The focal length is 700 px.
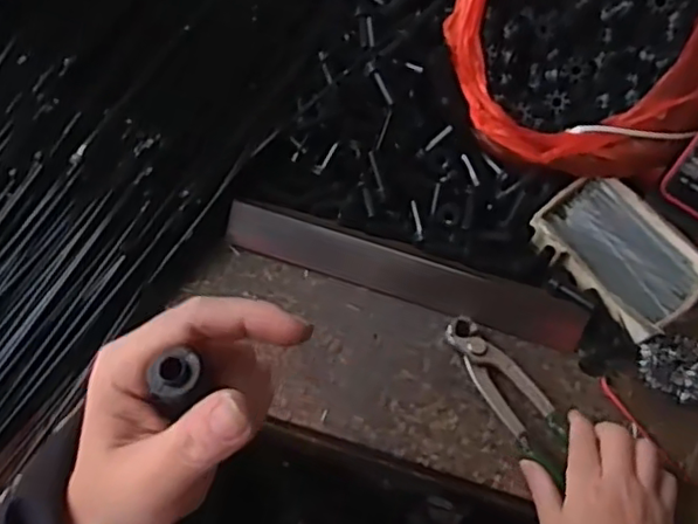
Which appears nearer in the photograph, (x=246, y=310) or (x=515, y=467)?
(x=246, y=310)

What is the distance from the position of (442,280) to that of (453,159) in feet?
0.350

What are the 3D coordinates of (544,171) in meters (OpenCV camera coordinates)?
(0.159, -0.074, 0.564)

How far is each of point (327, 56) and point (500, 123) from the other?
155 millimetres

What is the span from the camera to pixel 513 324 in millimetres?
540

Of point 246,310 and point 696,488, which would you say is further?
point 696,488

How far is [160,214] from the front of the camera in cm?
53.2

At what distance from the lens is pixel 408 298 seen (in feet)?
1.795

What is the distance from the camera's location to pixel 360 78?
0.567 meters

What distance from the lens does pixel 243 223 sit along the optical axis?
0.554 metres

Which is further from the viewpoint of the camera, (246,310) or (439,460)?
(439,460)

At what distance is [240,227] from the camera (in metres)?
0.554

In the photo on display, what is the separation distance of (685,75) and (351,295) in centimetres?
29.7

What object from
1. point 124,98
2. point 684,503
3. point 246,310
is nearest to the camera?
point 246,310

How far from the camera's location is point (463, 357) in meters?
0.520

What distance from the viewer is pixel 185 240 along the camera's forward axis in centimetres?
53.7

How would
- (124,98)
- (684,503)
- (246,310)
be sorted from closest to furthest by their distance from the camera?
(246,310) → (684,503) → (124,98)

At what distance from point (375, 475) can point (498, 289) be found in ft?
2.546

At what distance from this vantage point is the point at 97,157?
0.543 metres

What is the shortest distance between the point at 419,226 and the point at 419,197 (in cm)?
2.5

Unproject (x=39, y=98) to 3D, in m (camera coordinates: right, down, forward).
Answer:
(-0.240, -0.126, 0.542)

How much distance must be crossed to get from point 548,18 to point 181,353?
0.423 metres

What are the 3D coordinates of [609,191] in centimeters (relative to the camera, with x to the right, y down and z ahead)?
(21.4, -5.8, 57.0)
